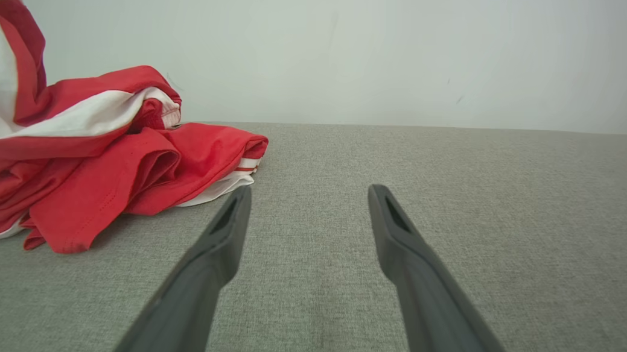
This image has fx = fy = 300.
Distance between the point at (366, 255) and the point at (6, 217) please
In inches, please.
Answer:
10.9 inches
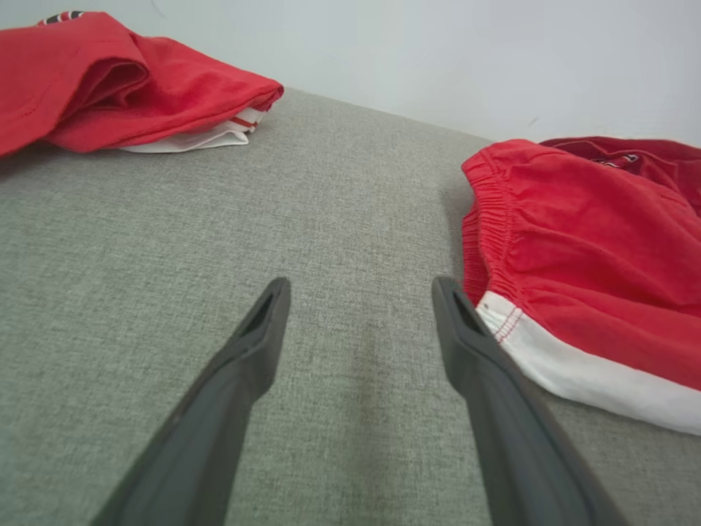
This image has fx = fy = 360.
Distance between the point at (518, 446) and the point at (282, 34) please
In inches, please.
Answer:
21.5 inches
